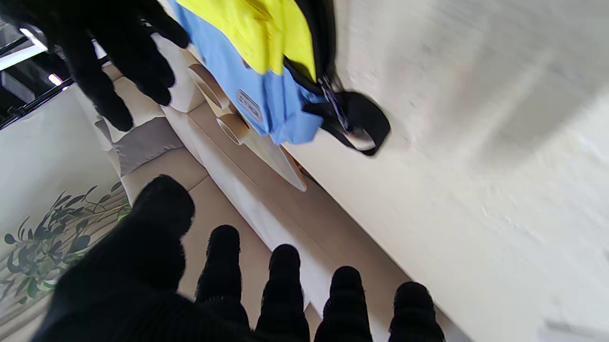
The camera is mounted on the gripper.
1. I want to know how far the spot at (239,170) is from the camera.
26.7 inches
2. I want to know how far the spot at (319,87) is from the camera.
10.0 inches
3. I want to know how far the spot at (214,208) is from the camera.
25.2 inches
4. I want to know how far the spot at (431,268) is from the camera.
15.1 inches
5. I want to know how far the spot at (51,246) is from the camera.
26.2 inches
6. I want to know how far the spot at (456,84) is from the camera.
6.4 inches
